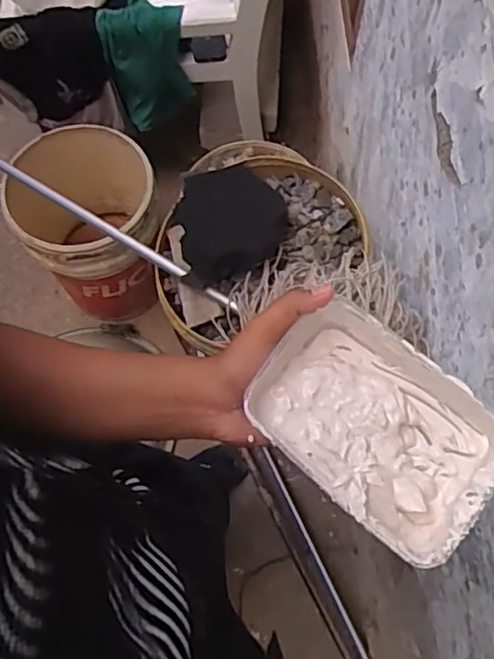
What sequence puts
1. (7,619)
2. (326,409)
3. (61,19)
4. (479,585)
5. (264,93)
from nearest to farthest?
1. (7,619)
2. (326,409)
3. (479,585)
4. (61,19)
5. (264,93)

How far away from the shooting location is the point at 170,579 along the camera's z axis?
45.4 centimetres

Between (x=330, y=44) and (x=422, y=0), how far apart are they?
2.419ft

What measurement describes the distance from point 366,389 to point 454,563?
407mm

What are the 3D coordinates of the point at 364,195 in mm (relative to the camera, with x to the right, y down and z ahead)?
(218, -250, 1137)

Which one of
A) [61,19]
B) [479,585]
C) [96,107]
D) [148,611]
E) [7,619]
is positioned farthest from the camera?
[96,107]

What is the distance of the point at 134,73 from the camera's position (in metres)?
1.442

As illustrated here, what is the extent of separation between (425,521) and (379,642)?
94.9 cm

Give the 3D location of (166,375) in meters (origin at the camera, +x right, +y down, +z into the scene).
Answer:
(-0.059, 0.034, 0.453)

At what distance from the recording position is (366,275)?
75.7 cm

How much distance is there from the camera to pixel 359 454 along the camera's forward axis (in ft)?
1.427

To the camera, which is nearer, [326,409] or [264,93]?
[326,409]

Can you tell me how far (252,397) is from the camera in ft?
1.461

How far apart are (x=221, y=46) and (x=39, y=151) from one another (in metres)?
0.494

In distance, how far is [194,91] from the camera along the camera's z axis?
59.71 inches

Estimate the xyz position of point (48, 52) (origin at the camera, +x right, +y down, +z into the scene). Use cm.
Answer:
(-45.8, -64.1, 138.5)

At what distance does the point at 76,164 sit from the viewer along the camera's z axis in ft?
4.746

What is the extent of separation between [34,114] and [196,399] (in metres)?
1.331

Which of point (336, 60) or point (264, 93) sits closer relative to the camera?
point (336, 60)

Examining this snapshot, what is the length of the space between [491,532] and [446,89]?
0.493 meters

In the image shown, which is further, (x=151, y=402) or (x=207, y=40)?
(x=207, y=40)

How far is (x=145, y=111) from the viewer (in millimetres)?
1541

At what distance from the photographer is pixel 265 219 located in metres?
0.842
